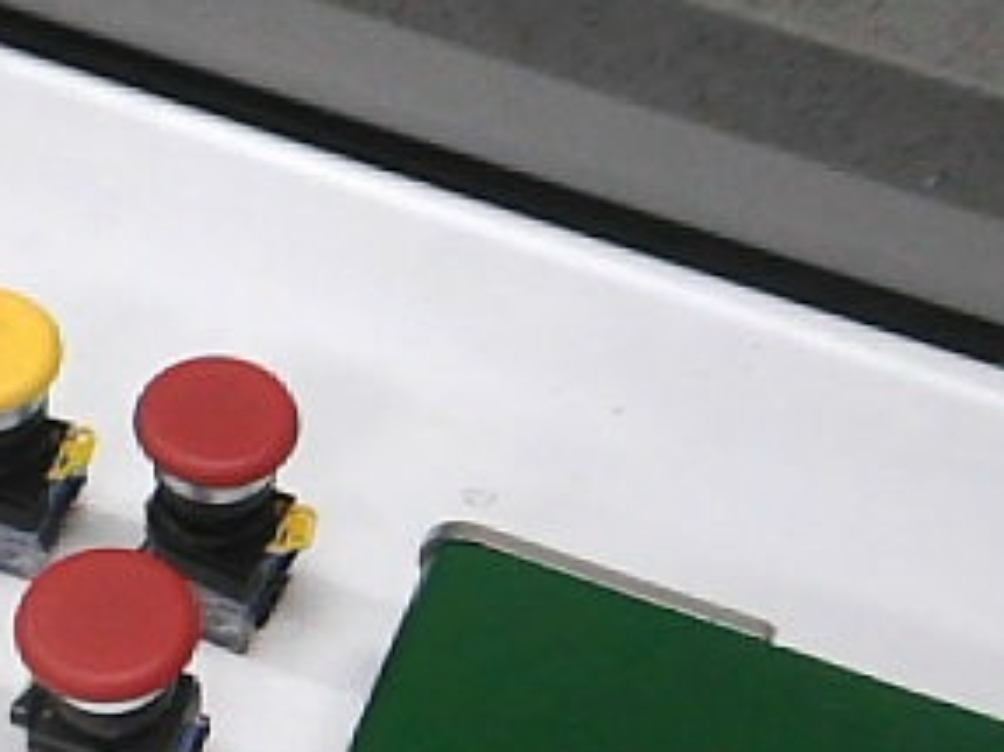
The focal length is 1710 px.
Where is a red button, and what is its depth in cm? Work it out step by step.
Pixel: (106, 624)
Edges: (15, 626), (201, 626)
Size in pixels = 201 - 15 = 186 px
True size ~ 3.8 cm
Depth = focal length * true size / size in pixels = 1710 * 3.8 / 186 = 34.9 cm
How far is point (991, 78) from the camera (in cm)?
46.8
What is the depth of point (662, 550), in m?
0.478
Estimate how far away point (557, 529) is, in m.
0.478
